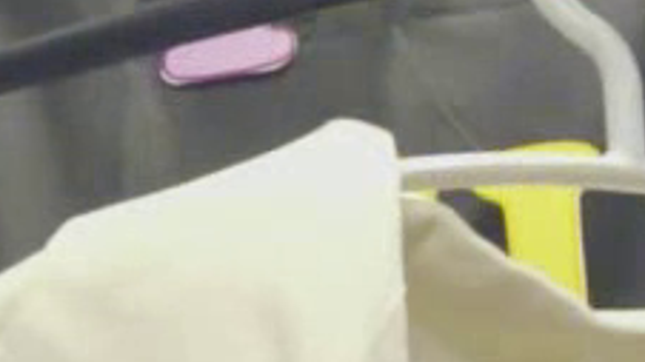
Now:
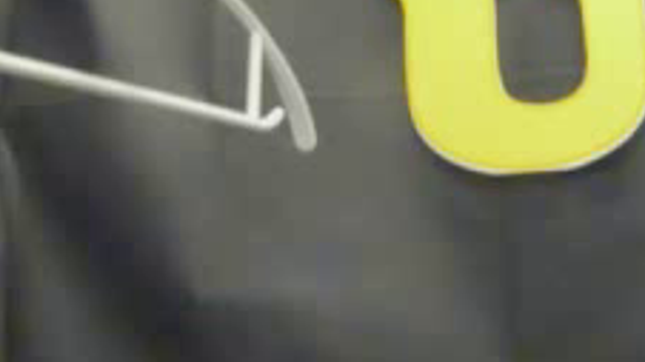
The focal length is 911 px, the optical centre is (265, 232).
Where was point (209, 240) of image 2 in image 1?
out of view
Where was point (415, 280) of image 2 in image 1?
out of view
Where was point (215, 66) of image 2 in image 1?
hidden
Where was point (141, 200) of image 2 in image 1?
out of view
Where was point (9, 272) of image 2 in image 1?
out of view
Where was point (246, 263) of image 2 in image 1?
out of view
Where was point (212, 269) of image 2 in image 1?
out of view
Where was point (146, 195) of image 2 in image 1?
out of view
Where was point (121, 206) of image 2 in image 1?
out of view
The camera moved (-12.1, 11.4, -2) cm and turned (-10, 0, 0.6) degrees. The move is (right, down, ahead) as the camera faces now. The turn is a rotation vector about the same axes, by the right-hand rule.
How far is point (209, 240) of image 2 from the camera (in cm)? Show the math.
In image 1: out of view, so can't triangulate
Depth by eye: about 101.5 cm
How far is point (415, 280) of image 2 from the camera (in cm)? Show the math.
In image 1: out of view, so can't triangulate
Depth by eye: about 92.0 cm
